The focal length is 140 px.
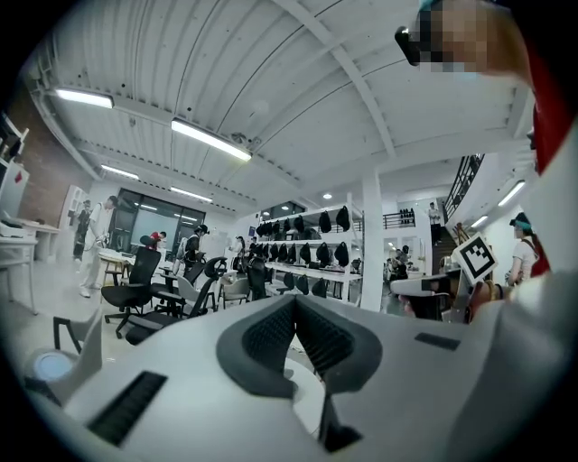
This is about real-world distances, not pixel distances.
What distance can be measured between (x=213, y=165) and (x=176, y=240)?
3102mm

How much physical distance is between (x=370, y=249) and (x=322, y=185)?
1490 mm

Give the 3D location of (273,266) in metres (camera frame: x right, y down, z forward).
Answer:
(-0.293, 0.632, 2.227)

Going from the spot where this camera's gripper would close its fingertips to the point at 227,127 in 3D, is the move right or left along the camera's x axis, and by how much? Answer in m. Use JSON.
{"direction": "left", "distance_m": 0.950}

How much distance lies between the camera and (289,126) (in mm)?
1623

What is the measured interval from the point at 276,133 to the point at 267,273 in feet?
7.237

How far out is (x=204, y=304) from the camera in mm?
1335

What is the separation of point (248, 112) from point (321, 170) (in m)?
1.667

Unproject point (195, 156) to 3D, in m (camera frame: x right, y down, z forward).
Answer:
(-1.938, -1.485, 2.250)

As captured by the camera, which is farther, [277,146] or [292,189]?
[292,189]

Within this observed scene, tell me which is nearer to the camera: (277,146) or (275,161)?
(277,146)

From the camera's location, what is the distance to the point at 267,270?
228.2 cm

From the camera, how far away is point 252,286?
1929 mm

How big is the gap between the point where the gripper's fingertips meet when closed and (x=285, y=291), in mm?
1961

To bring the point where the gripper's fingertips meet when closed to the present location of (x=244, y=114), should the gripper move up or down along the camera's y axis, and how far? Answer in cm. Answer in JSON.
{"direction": "up", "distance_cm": 157.5}

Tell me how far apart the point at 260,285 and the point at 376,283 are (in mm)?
1551

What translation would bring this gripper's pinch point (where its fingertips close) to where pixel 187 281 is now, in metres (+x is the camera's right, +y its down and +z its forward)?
(-1.190, 0.544, 1.175)

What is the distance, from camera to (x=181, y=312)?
4.852ft

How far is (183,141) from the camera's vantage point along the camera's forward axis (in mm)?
1813

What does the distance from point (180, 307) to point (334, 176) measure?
3.498m

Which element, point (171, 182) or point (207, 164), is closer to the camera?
point (207, 164)

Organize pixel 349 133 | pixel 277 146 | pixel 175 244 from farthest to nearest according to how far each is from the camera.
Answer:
1. pixel 175 244
2. pixel 277 146
3. pixel 349 133

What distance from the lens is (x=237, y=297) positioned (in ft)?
6.443

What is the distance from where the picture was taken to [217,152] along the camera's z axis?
2.172 meters

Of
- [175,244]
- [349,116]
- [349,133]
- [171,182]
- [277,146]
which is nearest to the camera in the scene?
[349,116]

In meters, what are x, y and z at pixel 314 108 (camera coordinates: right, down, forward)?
(0.290, -1.458, 1.313)

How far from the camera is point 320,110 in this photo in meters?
1.324
